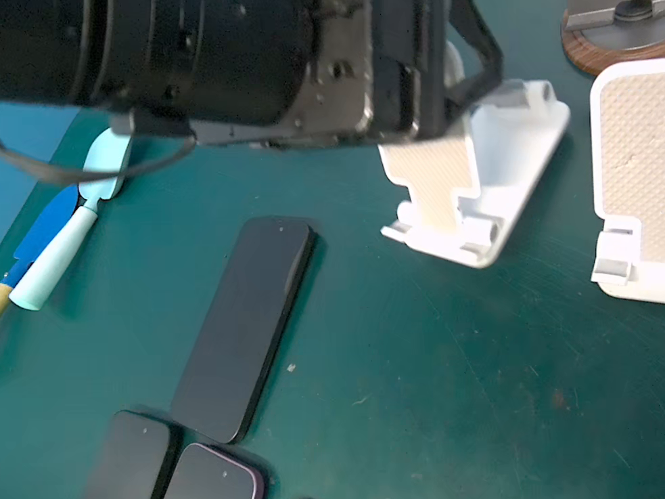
Prompt: how about the white phone stand @ (x=465, y=209), is it farther than 10 centimetres from the camera
(a) Yes
(b) No
Response: (a)

Prompt: How far away does the dark phone @ (x=248, y=321) sit from the point where this was shot?
(a) 33 centimetres
(b) 16 centimetres
Response: (a)

Prompt: Based on this photo, what's the distance between the white phone stand @ (x=465, y=209) and the dark phone @ (x=248, y=321)?
(a) 17 centimetres
(b) 6 centimetres
(c) 9 centimetres
(d) 12 centimetres
Response: (a)

Prompt: The surface at (x=250, y=45) is how far from the camera?
(a) 21 centimetres
(b) 8 centimetres
(c) 35 centimetres
(d) 13 centimetres
Response: (d)

Prompt: Find the distance between the surface at (x=302, y=331) and the camera.
(a) 46 centimetres
(b) 31 centimetres
Response: (b)

Prompt: Guess how far the surface at (x=381, y=53) is from the lens.
(a) 37 centimetres
(b) 22 centimetres
(c) 62 centimetres
(d) 13 centimetres
Response: (d)

Prompt: What is the true 3D distance from the surface at (x=42, y=376) to the surface at (x=267, y=393)?
(a) 56 centimetres
(b) 267 centimetres
(c) 123 centimetres
(d) 26 centimetres
Response: (d)

Prompt: nearer the camera? the surface at (x=354, y=9) or the surface at (x=42, y=376)
(a) the surface at (x=42, y=376)
(b) the surface at (x=354, y=9)
Response: (b)

